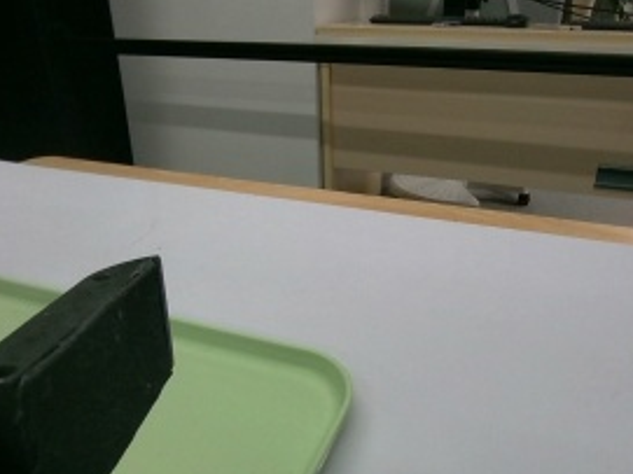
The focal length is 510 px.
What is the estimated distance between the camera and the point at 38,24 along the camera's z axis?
1.221m

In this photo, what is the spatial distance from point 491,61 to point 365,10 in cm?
83.5

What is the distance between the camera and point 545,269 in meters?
0.349

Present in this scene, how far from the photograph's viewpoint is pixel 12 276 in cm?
37.0

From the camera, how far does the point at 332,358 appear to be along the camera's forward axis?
9.80 inches

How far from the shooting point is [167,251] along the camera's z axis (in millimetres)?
402

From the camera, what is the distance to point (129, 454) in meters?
0.215

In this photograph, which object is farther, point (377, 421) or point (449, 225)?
point (449, 225)

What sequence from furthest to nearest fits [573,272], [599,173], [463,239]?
[599,173], [463,239], [573,272]

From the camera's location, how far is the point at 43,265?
0.386 m

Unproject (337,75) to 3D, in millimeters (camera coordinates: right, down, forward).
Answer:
(61, -448, 1415)

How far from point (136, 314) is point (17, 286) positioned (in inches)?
11.64

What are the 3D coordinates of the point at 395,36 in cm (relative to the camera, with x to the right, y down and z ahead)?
(20.6, -51.5, 129.2)

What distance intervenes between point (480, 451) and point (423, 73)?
1233mm

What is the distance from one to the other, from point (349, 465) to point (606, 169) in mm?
1254

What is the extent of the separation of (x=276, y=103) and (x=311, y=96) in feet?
0.376

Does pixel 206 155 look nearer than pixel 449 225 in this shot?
No

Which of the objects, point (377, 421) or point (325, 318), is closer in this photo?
point (377, 421)

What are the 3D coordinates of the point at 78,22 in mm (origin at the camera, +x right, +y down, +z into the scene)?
(-591, -537, 1325)

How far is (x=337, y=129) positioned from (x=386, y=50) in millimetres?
445

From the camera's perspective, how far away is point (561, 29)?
1.202m

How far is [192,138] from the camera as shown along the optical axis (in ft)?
5.465

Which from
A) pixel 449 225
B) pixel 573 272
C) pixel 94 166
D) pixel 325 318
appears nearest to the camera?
pixel 325 318
